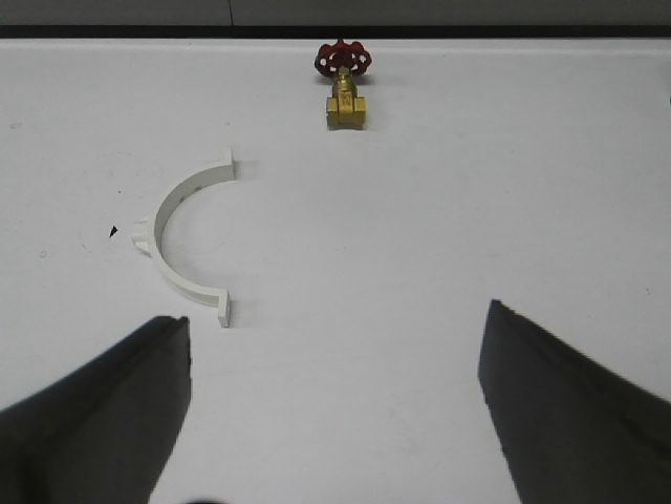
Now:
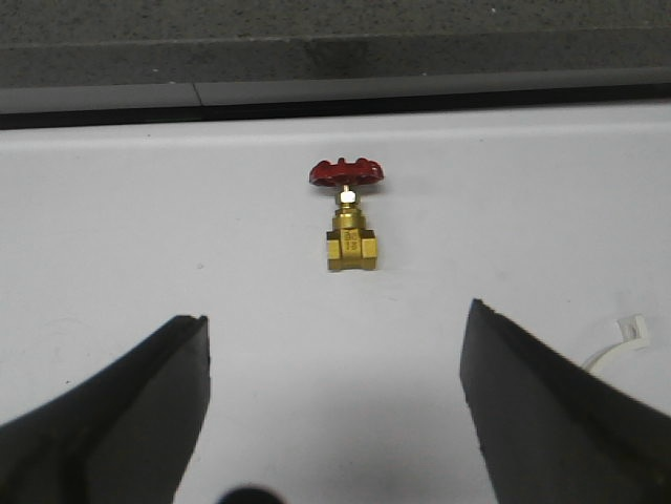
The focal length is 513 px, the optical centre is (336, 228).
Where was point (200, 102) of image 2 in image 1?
[232, 21]
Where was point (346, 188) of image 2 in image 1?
[343, 66]
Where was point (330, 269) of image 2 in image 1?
[329, 128]
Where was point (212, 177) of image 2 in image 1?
[238, 71]
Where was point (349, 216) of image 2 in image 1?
[345, 83]
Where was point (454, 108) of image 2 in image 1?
[425, 35]
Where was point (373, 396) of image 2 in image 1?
[362, 207]
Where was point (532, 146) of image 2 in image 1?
[484, 59]
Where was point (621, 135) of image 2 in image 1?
[551, 54]
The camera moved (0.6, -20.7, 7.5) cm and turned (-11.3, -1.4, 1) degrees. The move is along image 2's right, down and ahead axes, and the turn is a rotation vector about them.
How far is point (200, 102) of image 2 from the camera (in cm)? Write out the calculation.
In image 1: (232, 21)
Lens distortion: small
With the camera's turn undone = (232, 21) rotated by (11.3, 1.4, -1) degrees = (230, -105)
Parallax in y = -105 - 102 = -207 px
Pixels from centre = -105 - 228 = -333 px
Depth = (focal length * move down - pixels from centre * move ahead) / parallax = (513 * (-20.7) - (-333) * 7.5) / (-207) = (-10619.1 - (-2497.5)) / (-207) = -8121.6 / (-207) = 39.2 cm
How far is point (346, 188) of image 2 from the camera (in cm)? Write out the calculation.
In image 1: (343, 66)
Lens distortion: small
With the camera's turn undone = (343, 66) rotated by (11.3, 1.4, -1) degrees = (353, -55)
Parallax in y = -55 - 188 = -243 px
Pixels from centre = -55 - 228 = -283 px
Depth = (focal length * move down - pixels from centre * move ahead) / parallax = (513 * (-20.7) - (-283) * 7.5) / (-243) = (-10619.1 - (-2122.5)) / (-243) = -8496.6 / (-243) = 35.0 cm
